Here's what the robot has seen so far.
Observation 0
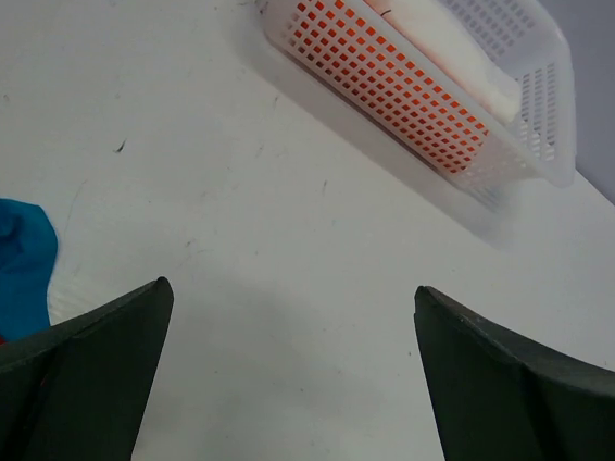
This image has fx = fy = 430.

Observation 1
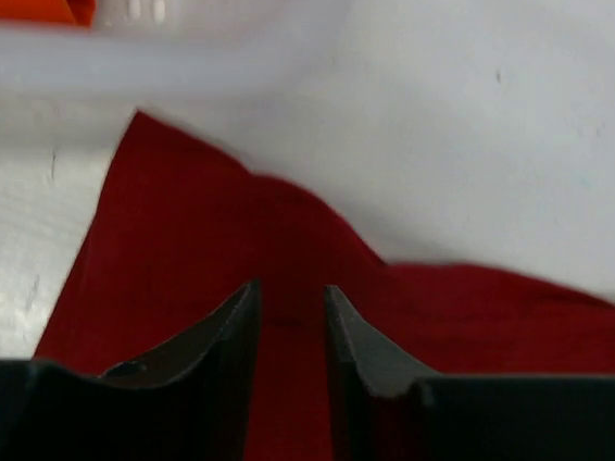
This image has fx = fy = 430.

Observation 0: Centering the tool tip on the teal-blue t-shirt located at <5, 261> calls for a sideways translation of 0.154 metres left.
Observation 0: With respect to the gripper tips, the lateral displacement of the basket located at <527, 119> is 0.245 metres right.
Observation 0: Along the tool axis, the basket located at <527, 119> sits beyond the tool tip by 0.324 metres.
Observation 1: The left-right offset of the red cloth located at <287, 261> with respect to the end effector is 0.005 metres left.
